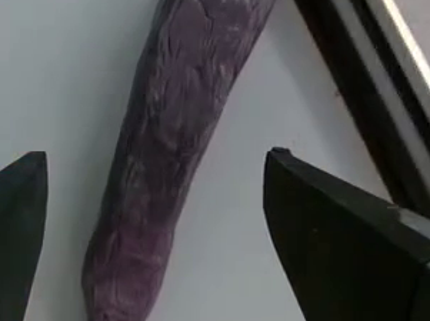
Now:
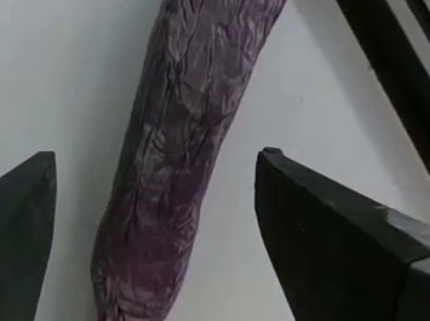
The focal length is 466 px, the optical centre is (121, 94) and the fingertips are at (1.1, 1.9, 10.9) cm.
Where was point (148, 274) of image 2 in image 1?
[130, 285]
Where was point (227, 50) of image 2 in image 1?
[201, 91]
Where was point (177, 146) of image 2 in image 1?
[156, 175]
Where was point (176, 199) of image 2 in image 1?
[154, 220]
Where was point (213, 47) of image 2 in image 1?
[188, 88]
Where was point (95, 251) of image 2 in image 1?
[85, 264]
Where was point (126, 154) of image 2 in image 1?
[112, 180]
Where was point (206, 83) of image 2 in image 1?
[182, 121]
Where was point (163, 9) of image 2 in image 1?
[147, 48]
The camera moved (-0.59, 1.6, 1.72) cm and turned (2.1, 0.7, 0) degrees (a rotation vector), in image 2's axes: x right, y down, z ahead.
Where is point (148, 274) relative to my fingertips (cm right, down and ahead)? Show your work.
Match in image 1: (130, 285)
Lens distortion: small
With the camera's turn undone = (130, 285) rotated by (-2.1, -0.7, 0) degrees = (124, 305)
Parallax in y = 305 - 274 = 31 px
Pixels from centre = 305 - 94 = 211 px
Depth = (focal length · move down - pixels from centre · move ahead) / parallax = (466 · 1.6 - 211 · 1.72) / 31 = (745.6 - 362.92) / 31 = 382.68 / 31 = 12.3 cm
Right of the camera = (x - centre x) · depth / focal length = (148 - 121) · 12.3 / 466 = 0.7 cm
Down from the camera = (y - centre y) · depth / focal length = (274 - 94) · 12.3 / 466 = 4.8 cm
Offset = (right, down, depth) - fingertips = (0.7, 4.8, 12.3) - (1.1, 1.9, 10.9) = (-0.4, 2.9, 1.4) cm
Would the fingertips close on that exact spot? no
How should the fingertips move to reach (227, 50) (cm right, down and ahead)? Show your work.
Match in image 1: (201, 91)
Lens distortion: small
With the camera's turn undone = (201, 91) rotated by (-2.1, -0.7, 0) degrees = (195, 108)
Parallax in y = 108 - 50 = 58 px
Pixels from centre = 108 - 94 = 14 px
Depth = (focal length · move down - pixels from centre · move ahead) / parallax = (466 · 1.6 - 14 · 1.72) / 58 = (745.6 - 24.08) / 58 = 721.52 / 58 = 12.4 cm
Right of the camera = (x - centre x) · depth / focal length = (227 - 121) · 12.4 / 466 = 2.8 cm
Down from the camera = (y - centre y) · depth / focal length = (50 - 94) · 12.4 / 466 = -1.2 cm
Offset = (right, down, depth) - fingertips = (2.8, -1.2, 12.4) - (1.1, 1.9, 10.9) = (1.7, -3.1, 1.5) cm
Would the fingertips close on that exact spot? no
